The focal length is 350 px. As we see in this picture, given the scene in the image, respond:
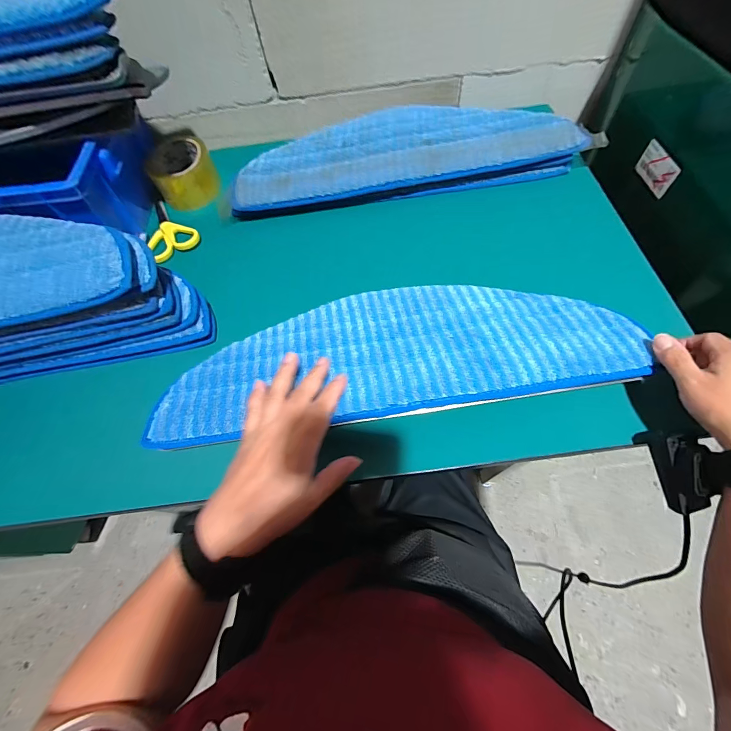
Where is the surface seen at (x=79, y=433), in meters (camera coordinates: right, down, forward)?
(-0.583, 0.137, 0.723)

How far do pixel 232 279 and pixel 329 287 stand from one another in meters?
0.19

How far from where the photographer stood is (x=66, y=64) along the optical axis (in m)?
0.35

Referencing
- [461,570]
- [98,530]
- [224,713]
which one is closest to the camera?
[224,713]

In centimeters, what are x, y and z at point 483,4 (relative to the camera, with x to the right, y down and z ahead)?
(17.9, -54.5, 51.9)

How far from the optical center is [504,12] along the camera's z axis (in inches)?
20.73

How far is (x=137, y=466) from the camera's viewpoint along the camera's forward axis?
2.824ft

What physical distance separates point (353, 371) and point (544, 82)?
62.9 cm

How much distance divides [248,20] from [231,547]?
0.66m

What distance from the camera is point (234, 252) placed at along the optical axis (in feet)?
1.83

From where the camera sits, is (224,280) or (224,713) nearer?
(224,713)

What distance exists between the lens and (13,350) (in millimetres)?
395

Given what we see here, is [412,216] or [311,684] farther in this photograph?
[412,216]

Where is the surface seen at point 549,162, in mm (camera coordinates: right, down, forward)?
(273, -302, 510)

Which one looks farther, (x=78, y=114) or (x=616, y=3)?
(x=616, y=3)

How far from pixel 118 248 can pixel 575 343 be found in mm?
471

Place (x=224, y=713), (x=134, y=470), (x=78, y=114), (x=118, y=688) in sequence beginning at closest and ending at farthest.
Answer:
(x=224, y=713) → (x=118, y=688) → (x=78, y=114) → (x=134, y=470)

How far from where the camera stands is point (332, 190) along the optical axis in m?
0.50

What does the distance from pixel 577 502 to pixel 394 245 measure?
0.90 m

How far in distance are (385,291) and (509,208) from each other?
368 millimetres

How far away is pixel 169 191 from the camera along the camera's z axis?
0.53 m

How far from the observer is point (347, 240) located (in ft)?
2.21

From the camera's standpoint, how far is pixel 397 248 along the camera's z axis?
2.284 ft
